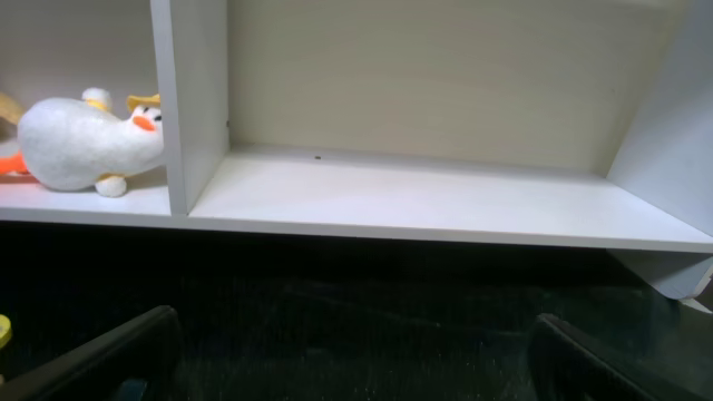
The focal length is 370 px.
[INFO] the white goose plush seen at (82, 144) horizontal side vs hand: left
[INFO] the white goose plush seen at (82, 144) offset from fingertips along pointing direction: 18.1 cm
